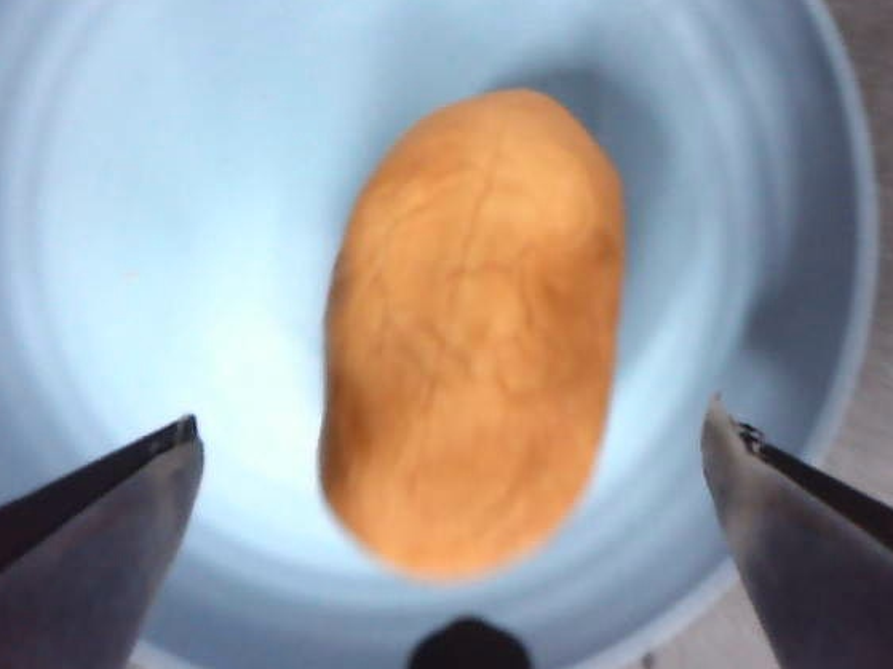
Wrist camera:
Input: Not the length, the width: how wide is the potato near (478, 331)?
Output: roughly 0.05 m
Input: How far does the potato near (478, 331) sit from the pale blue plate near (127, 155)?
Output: roughly 0.10 m
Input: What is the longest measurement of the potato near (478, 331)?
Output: roughly 0.08 m
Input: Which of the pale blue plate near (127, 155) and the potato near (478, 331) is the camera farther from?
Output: the pale blue plate
